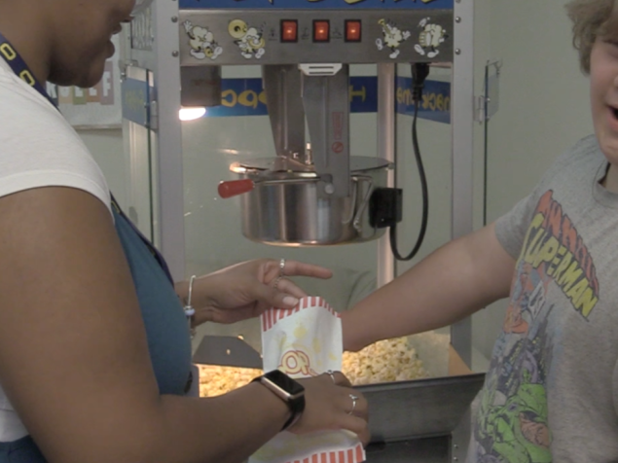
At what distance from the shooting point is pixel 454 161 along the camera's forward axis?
4.81ft

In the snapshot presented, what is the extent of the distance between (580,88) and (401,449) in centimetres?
116

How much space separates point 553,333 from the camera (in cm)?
104

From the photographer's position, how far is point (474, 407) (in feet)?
4.58

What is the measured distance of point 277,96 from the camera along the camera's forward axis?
4.70 ft

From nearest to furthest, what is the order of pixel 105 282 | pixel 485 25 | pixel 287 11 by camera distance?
1. pixel 105 282
2. pixel 287 11
3. pixel 485 25

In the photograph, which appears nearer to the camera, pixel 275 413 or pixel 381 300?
pixel 275 413

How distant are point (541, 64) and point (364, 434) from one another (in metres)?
1.58

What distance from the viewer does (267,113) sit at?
4.79 ft

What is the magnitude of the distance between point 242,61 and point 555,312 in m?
0.56

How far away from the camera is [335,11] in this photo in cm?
134

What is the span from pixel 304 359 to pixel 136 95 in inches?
20.2

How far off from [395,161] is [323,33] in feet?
1.01

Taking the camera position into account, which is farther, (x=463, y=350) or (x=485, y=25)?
(x=485, y=25)

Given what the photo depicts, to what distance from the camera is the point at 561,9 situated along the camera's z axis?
92.2 inches

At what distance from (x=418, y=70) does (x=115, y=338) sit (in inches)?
35.6

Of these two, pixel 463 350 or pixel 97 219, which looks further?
pixel 463 350

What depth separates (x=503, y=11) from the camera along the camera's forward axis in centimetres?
269

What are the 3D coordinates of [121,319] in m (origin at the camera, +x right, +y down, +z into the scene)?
(-0.14, 0.07, 0.74)

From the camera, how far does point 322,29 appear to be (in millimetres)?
1339

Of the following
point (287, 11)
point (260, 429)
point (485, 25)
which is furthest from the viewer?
point (485, 25)

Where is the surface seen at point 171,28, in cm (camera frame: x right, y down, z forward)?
(-19, -28, 130)

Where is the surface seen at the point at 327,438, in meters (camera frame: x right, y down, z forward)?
(0.02, 0.26, 1.24)
